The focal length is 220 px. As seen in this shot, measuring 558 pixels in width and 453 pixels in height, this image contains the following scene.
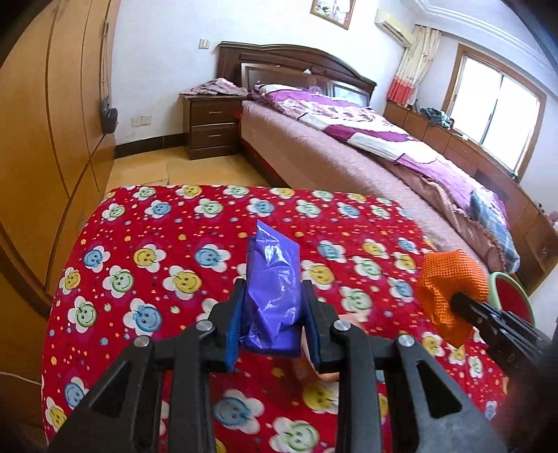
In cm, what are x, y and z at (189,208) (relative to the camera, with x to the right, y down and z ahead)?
(-11.9, -3.0, 27.7)

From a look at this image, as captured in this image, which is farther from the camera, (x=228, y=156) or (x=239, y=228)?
(x=228, y=156)

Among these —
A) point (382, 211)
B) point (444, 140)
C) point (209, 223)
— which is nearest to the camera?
point (209, 223)

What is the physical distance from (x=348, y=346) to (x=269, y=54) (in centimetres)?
213.2

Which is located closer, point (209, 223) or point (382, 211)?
point (209, 223)

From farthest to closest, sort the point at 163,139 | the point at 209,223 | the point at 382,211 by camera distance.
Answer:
the point at 163,139
the point at 382,211
the point at 209,223

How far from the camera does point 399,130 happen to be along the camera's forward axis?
182.9 cm

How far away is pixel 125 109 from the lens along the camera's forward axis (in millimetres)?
1202

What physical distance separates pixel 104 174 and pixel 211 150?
853 millimetres

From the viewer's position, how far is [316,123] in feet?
3.727

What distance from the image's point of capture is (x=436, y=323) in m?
0.132

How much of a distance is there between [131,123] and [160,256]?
5.854 ft

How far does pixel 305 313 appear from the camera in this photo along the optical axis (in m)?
0.095

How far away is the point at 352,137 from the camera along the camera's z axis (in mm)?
989

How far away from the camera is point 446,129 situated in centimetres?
194.5

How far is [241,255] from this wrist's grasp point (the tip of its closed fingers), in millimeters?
111

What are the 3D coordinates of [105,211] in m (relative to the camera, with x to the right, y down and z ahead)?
(-0.250, -0.028, 0.240)

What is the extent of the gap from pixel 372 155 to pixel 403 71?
2743mm

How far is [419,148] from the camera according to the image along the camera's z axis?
1.354 metres

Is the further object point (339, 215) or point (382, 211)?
point (382, 211)

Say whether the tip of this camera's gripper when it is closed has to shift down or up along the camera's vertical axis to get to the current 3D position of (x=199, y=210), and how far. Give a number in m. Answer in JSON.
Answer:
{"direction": "up", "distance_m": 0.061}

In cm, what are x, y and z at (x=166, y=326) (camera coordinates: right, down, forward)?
(-9.7, 8.5, 15.8)

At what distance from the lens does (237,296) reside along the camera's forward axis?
100mm

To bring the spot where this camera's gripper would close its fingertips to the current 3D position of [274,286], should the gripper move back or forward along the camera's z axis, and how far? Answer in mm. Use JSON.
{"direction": "back", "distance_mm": 25}

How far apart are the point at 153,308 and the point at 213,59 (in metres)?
1.922

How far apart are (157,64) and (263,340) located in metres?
1.918

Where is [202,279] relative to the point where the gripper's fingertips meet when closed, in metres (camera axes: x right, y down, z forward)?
(-0.074, 0.015, 0.073)
